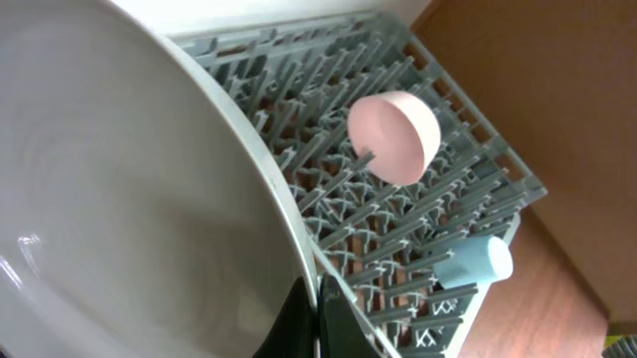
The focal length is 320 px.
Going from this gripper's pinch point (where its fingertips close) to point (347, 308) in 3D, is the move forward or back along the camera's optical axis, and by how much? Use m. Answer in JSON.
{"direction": "back", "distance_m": 0.023}

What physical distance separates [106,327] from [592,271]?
2.859ft

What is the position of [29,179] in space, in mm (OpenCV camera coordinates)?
(-108, 0, 119)

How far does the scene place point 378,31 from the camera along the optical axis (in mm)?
652

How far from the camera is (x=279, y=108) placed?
48.7 centimetres

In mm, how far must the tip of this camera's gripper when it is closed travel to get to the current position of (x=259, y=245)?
24

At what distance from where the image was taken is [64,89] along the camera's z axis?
0.104 meters

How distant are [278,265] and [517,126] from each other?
0.746 meters

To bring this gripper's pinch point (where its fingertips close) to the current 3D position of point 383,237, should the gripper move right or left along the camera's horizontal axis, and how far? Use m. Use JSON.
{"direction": "right", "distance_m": 0.092}

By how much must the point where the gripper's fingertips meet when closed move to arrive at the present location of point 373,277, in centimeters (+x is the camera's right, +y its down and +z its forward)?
(7.2, 9.4, 32.7)

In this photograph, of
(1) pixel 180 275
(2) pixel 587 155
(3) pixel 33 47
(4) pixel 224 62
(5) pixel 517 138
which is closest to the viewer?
(3) pixel 33 47

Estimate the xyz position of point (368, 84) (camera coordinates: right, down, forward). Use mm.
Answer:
(91, -177, 594)

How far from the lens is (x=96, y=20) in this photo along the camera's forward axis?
86 mm

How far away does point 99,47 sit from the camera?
0.092 meters

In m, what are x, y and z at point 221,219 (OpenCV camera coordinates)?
(-0.033, 0.013, 0.108)

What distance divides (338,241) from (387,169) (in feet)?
0.366

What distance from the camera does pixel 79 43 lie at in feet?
0.304

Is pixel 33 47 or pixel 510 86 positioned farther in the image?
pixel 510 86

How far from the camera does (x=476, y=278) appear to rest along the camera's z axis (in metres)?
0.433

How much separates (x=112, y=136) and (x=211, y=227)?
0.045m

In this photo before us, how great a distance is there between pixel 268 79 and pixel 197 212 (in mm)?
411

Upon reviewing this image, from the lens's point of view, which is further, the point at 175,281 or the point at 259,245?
the point at 175,281

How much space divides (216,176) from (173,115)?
0.022 m

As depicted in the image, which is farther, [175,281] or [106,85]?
[175,281]

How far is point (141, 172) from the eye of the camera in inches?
4.43

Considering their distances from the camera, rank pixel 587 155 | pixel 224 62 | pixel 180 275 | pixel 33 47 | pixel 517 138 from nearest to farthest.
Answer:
pixel 33 47, pixel 180 275, pixel 224 62, pixel 587 155, pixel 517 138

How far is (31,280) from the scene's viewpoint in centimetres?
13.1
